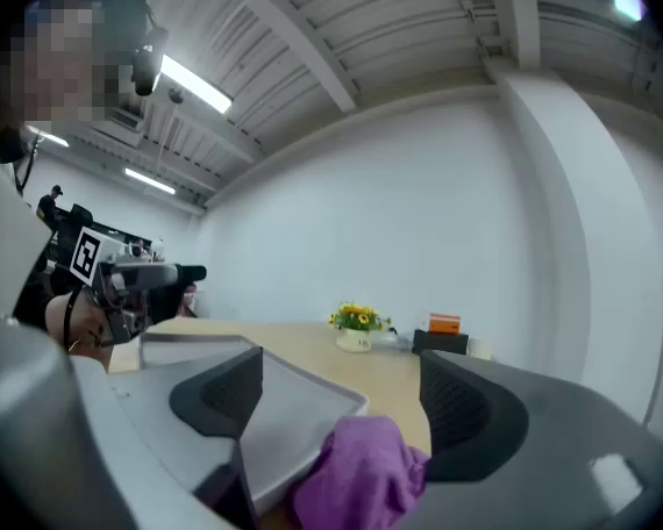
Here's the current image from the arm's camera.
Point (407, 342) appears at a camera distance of 0.656 m.
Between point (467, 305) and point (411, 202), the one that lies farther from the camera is point (411, 202).
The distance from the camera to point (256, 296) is 1.678 m.
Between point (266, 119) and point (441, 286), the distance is 2.596 m.
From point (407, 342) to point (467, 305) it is 0.364 m.
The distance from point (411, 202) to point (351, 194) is 0.454 m.
